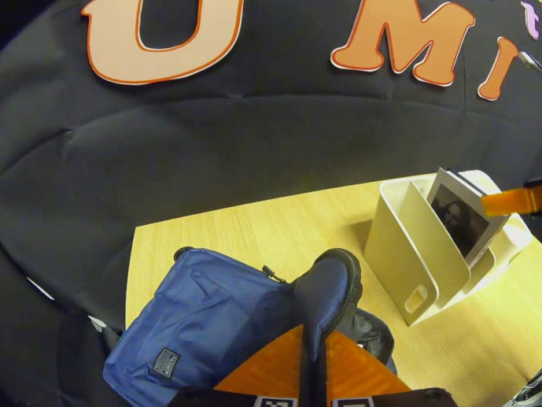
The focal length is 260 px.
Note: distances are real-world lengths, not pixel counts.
As the crow flies, the spot at (410, 183) to the spot at (230, 309) is 400 millimeters.
The spot at (237, 194) and the spot at (118, 98) differ in depth, and the closer of them is the spot at (118, 98).
The z-distance from the camera to the spot at (410, 183) is 423 millimeters.
The spot at (500, 139) appears at a camera distance of 630 millimeters.
The Euclidean distance from the spot at (308, 386) to the spot at (118, 98) measures 522 millimeters.
The spot at (308, 386) is at a depth of 72 millimeters.
The spot at (230, 309) sits 320 millimeters from the camera.
The distance between the camera and the spot at (285, 117) comes out to 484 millimeters.
